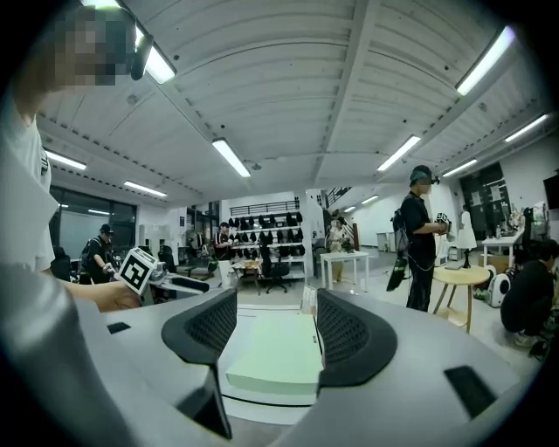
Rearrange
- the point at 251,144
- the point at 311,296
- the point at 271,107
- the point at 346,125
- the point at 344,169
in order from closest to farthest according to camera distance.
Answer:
1. the point at 311,296
2. the point at 271,107
3. the point at 346,125
4. the point at 251,144
5. the point at 344,169

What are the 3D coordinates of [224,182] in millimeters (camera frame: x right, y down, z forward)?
(-1508, -1223, 3632)

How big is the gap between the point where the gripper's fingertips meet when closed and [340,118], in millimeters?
2190

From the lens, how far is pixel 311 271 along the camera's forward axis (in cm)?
351.4

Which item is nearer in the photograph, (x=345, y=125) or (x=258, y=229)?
(x=345, y=125)

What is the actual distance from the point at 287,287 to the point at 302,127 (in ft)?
10.638

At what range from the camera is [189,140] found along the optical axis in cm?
180.5

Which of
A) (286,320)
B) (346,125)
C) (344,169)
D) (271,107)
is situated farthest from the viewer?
(344,169)

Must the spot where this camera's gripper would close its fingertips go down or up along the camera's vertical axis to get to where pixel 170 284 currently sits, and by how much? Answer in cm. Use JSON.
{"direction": "down", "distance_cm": 8.6}

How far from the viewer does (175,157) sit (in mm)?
2117

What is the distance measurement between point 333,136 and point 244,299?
335.8 cm

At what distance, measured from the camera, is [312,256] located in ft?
11.854

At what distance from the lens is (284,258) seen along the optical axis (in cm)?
330.9

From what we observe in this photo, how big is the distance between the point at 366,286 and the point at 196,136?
4.059 m

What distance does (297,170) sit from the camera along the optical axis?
3341 mm

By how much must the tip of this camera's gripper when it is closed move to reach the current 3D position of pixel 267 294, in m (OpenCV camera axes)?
(-0.174, 1.430, 2.480)

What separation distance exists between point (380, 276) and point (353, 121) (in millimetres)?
3371

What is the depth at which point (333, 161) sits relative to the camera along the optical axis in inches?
113.60

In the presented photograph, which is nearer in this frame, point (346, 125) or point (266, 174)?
point (346, 125)

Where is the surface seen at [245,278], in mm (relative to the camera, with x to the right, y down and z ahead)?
(-692, 1241, 2835)

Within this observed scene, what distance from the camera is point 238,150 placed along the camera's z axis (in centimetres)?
232.7

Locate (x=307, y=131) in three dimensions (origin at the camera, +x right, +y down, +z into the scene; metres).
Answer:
(0.519, -1.578, 1.930)

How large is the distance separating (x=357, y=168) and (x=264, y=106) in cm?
300.1

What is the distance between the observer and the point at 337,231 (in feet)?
9.612

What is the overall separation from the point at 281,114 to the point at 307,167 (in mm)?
1748

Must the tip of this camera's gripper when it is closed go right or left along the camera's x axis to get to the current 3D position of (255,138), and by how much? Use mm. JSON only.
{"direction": "left", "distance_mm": 357}

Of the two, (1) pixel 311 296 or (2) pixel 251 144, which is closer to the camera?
(1) pixel 311 296
